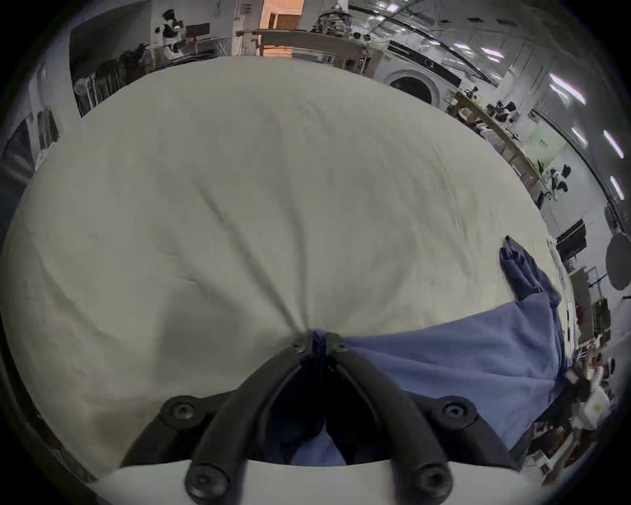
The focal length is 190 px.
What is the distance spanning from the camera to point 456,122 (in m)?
0.59
